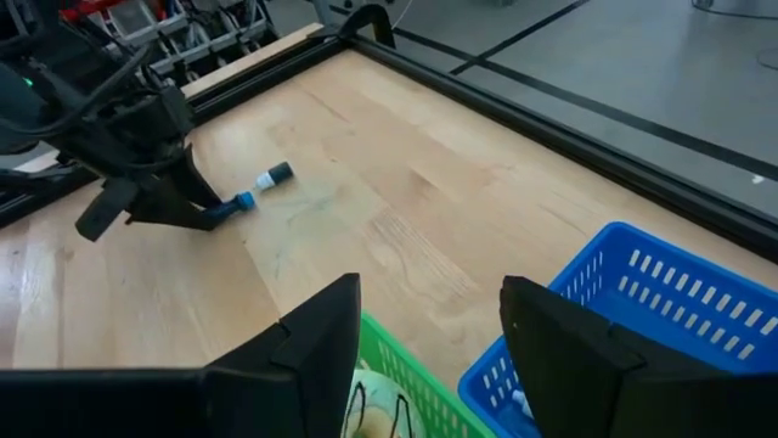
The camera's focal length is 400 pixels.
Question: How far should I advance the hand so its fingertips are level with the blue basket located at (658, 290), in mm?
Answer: 122

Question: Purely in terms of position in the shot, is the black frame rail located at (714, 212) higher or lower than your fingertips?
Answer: higher

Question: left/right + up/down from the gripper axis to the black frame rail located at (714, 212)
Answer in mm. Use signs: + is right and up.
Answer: 227, -39

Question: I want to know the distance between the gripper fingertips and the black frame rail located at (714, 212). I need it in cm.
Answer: 29.0

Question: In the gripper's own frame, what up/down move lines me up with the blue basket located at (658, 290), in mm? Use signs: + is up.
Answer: -73

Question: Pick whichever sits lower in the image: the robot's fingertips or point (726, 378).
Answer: point (726, 378)

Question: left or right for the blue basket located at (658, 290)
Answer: right

